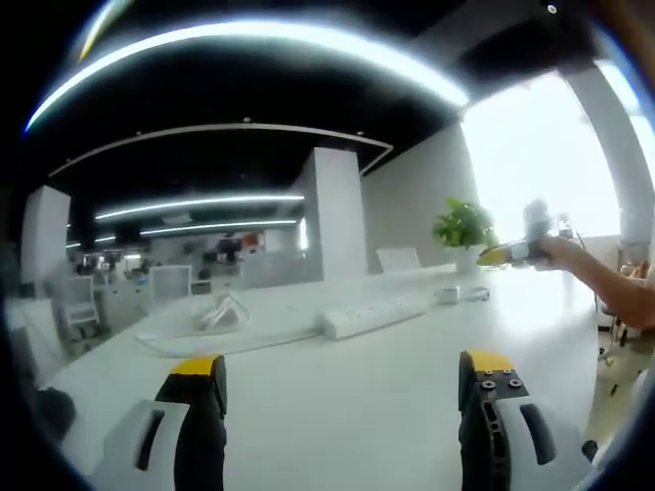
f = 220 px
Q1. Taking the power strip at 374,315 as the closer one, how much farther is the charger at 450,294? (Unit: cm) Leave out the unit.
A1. 8.9

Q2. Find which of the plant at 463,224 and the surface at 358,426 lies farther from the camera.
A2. plant at 463,224

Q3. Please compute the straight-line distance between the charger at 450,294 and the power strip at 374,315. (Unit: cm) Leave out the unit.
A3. 20.7

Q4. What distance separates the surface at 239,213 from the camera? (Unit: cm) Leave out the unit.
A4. 439.1

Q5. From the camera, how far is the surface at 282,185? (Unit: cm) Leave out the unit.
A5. 441.2

